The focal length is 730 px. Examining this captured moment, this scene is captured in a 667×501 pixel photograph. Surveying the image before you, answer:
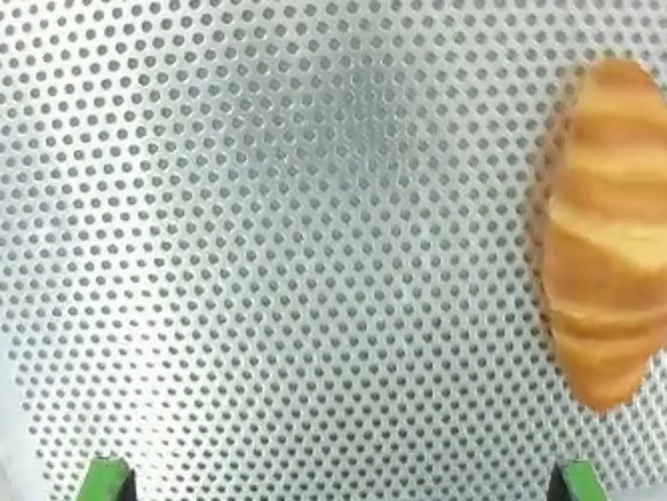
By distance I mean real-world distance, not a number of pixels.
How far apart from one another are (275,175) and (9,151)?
0.116 metres

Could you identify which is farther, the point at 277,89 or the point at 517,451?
the point at 517,451

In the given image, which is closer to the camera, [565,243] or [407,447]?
[565,243]

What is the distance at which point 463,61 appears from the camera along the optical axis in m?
0.274

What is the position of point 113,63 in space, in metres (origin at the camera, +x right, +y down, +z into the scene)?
(-0.089, -0.076, 0.279)

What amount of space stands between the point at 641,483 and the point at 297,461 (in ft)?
0.583

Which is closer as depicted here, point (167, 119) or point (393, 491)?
point (167, 119)

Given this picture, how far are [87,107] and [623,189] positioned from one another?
0.211 metres

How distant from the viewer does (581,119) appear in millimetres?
255

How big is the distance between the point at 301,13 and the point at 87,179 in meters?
0.112

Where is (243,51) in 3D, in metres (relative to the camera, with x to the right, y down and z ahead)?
(-0.035, -0.078, 0.274)

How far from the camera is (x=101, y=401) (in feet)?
1.072

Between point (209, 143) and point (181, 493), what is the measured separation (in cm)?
17.4

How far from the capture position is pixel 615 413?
0.324 metres

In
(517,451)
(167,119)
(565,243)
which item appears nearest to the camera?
(565,243)

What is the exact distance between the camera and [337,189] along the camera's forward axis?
292 millimetres

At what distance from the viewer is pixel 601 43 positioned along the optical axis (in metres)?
0.271

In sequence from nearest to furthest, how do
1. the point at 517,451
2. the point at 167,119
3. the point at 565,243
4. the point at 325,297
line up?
the point at 565,243 → the point at 167,119 → the point at 325,297 → the point at 517,451

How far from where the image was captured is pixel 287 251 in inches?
11.92

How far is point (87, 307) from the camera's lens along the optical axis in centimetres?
31.1

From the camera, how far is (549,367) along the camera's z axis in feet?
1.037

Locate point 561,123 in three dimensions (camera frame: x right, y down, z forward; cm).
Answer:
(9.2, -5.2, 28.1)

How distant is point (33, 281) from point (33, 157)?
5.8 cm
